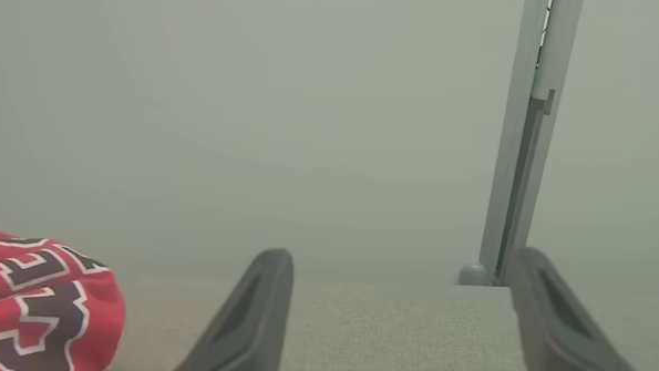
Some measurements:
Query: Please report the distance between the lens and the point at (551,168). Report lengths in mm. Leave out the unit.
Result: 734
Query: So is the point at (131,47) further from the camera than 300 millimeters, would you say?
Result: yes
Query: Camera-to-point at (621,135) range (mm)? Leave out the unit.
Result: 708
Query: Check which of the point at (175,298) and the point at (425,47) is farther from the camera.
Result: point at (425,47)
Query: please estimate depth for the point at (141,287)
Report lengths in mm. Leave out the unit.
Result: 453
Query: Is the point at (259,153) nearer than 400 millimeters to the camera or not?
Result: no
